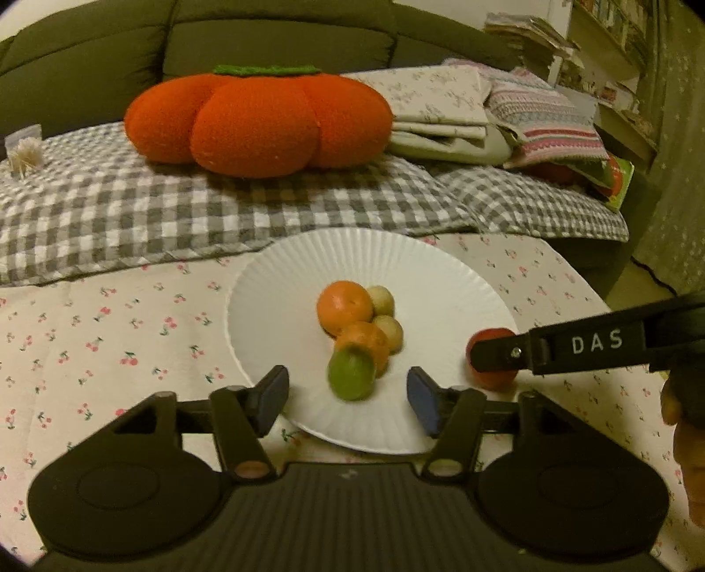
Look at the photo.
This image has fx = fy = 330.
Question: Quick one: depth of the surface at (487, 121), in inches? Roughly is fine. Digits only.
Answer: 19

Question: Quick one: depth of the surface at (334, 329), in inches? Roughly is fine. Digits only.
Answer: 9

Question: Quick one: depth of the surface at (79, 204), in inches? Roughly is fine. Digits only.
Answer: 10

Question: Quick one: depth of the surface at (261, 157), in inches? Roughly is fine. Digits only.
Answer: 11

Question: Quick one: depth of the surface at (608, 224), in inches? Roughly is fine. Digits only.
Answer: 23

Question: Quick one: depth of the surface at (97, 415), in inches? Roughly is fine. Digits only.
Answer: 6

